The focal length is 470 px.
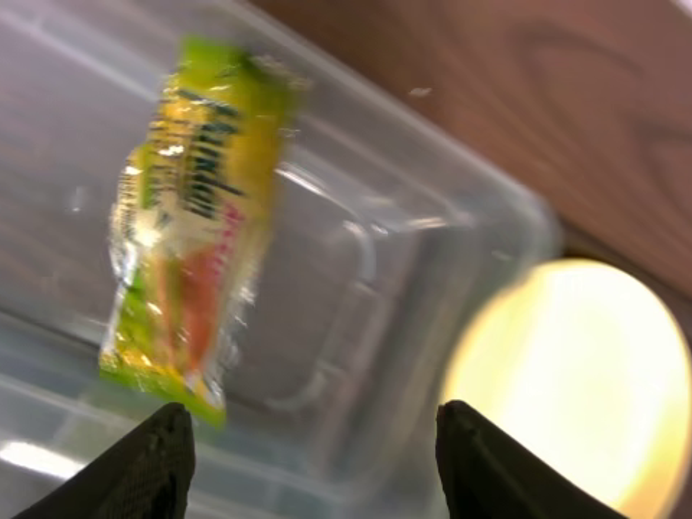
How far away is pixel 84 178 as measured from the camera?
20.5cm

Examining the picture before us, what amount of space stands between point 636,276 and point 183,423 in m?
0.338

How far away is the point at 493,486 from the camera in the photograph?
0.230 feet

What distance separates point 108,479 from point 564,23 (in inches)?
14.22

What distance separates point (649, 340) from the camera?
313 mm

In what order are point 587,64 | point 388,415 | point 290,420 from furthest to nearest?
1. point 587,64
2. point 388,415
3. point 290,420

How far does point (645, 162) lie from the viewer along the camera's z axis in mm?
342

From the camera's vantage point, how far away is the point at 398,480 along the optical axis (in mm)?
264

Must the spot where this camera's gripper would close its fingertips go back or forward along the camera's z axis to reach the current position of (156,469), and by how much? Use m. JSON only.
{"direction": "back", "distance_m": 0.023}

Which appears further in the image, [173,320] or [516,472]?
[173,320]

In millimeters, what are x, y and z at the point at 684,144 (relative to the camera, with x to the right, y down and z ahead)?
(245, -83, 357)

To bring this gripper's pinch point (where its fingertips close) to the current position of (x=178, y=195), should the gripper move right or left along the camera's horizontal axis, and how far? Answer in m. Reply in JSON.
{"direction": "left", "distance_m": 0.048}

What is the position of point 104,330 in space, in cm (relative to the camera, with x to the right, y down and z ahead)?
(-11.1, 3.3, 20.7)

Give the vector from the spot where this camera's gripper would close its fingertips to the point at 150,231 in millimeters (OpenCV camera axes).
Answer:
(-59, -44, 62)

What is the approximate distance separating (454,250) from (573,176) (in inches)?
4.17

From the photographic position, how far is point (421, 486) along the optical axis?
10.63 inches

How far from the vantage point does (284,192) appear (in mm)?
241

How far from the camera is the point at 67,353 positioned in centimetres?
20.1

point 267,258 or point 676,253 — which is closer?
point 267,258

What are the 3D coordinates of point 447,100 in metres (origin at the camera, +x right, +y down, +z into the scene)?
(0.059, -0.094, 0.281)

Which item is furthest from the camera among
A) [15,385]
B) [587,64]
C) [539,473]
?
[587,64]

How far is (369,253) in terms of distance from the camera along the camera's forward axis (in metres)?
0.257

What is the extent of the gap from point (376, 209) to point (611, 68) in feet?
0.679

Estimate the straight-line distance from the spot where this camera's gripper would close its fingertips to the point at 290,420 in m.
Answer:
0.152

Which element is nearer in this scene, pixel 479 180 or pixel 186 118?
pixel 186 118

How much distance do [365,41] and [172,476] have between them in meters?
0.245

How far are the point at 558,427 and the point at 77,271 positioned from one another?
29.2 centimetres
